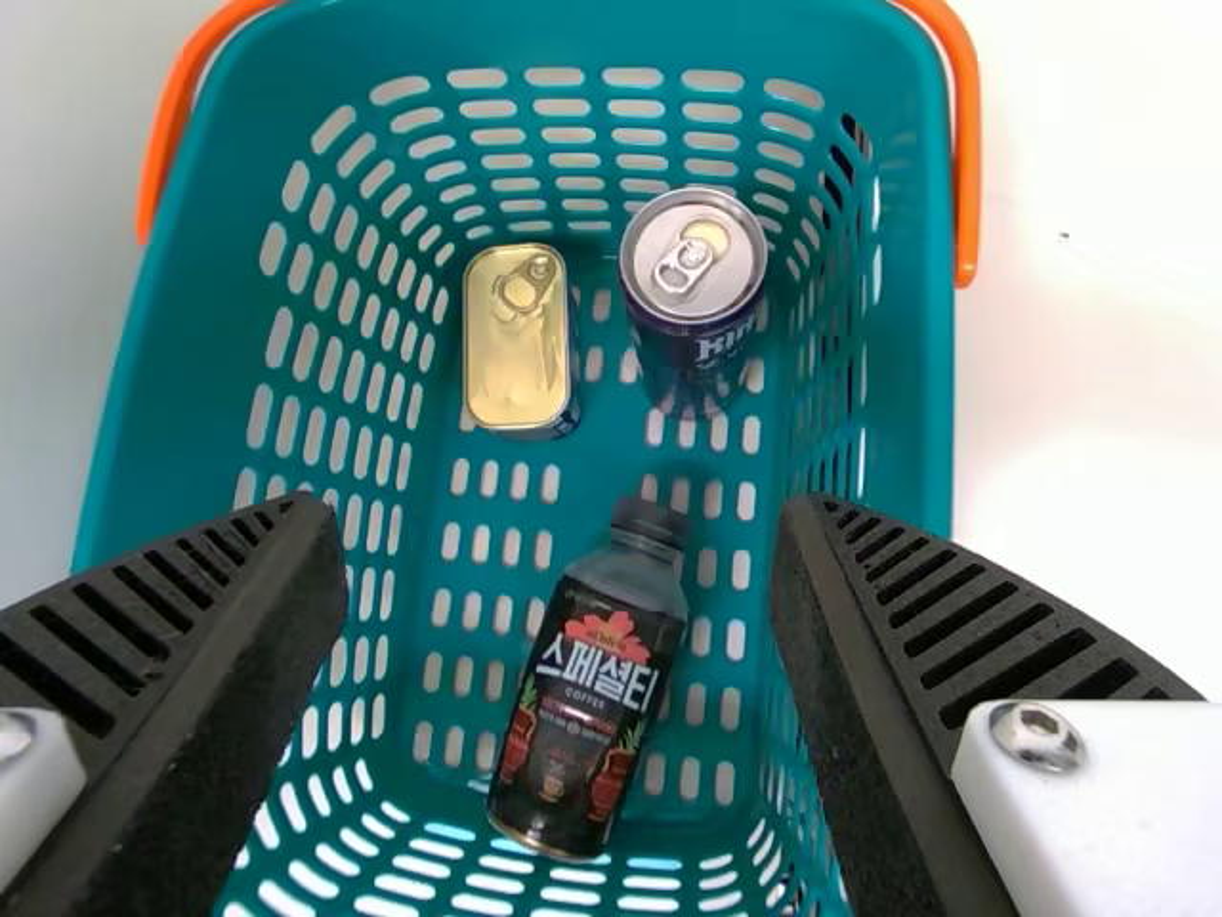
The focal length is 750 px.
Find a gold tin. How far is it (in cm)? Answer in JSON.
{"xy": [520, 392], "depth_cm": 38.3}
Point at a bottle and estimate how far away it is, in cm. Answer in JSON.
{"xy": [596, 673], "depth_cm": 33.2}
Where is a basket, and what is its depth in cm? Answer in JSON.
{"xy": [371, 142], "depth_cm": 33.7}
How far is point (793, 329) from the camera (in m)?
0.40
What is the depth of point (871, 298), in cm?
26.7
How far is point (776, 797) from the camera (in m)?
0.33
